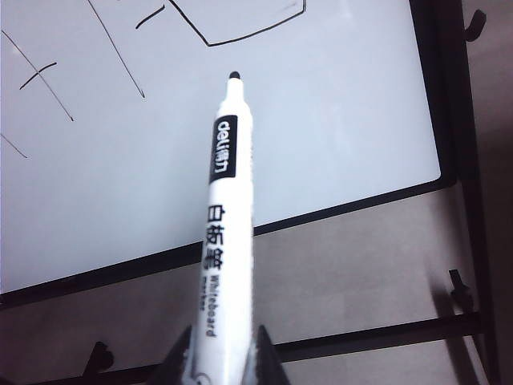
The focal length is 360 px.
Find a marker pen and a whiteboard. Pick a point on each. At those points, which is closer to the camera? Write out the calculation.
Marker pen: pixel (226, 217), depth ~ 10.9 cm
Whiteboard: pixel (337, 136), depth ~ 42.0 cm
Comparison: 10.9 < 42.0
Answer: marker pen
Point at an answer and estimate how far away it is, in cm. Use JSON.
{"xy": [240, 36], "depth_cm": 35.2}
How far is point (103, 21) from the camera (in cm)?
35.0
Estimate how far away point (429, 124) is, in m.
0.406
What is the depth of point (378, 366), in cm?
80.6
